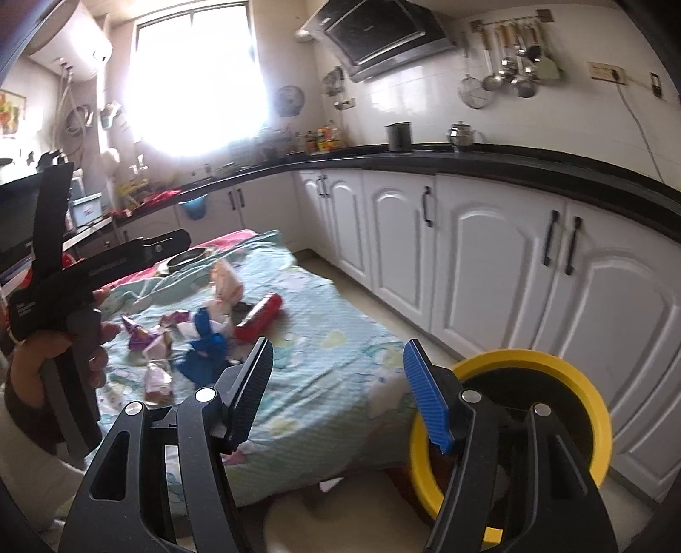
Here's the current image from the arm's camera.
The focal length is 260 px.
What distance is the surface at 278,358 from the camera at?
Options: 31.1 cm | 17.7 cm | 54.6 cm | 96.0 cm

31.1 cm

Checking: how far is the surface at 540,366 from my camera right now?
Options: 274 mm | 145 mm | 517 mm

274 mm

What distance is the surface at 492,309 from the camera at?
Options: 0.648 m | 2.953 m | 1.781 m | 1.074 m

0.648 m

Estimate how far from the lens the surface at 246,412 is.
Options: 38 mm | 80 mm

80 mm

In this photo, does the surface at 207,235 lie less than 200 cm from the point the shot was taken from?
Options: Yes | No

Yes

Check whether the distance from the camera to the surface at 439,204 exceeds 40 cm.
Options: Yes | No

Yes

